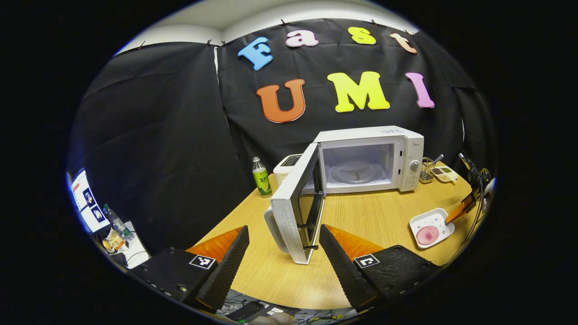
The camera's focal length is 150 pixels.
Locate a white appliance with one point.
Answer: (286,167)
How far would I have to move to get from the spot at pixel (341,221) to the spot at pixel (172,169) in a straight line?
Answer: Going straight from the spot at pixel (341,221) to the spot at pixel (172,169) covers 0.819 meters.
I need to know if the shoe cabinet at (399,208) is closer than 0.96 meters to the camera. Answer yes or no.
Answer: The camera can't see the shoe cabinet from here.
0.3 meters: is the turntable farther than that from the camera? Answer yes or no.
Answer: Yes.
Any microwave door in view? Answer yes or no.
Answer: Yes.
